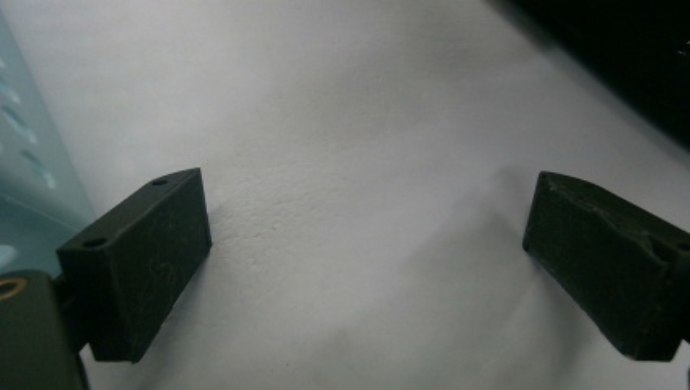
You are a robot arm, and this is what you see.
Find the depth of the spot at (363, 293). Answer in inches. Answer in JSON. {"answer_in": 3.7}
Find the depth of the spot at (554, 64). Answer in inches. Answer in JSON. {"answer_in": 5.1}
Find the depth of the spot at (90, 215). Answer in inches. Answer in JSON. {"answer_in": 3.6}
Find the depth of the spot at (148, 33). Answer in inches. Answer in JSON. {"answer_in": 5.2}
